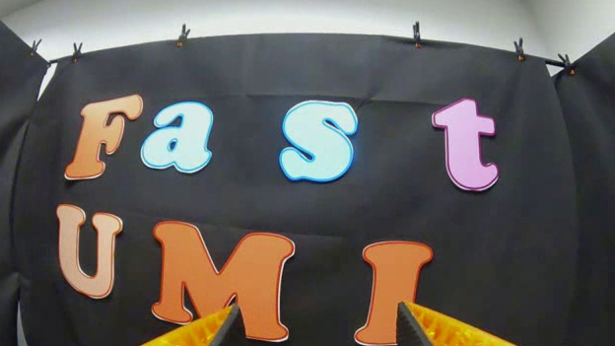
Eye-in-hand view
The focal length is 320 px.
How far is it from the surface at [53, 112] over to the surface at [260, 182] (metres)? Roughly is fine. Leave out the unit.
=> 0.88
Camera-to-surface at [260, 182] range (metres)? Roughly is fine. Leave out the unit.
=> 0.73
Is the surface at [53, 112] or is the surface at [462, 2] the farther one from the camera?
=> surface at [462, 2]
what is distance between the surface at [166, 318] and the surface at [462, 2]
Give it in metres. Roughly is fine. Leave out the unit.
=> 2.47
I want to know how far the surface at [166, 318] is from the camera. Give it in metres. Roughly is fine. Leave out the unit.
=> 0.60
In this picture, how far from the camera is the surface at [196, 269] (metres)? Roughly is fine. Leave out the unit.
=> 0.64
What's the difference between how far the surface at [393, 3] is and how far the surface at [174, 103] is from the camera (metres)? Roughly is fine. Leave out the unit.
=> 0.83
